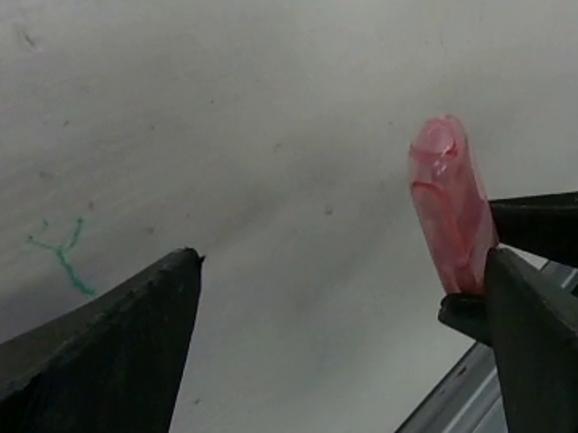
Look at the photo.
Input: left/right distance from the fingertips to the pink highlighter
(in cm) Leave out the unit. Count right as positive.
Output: +2.3
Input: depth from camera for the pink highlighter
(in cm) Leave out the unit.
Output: 14.0
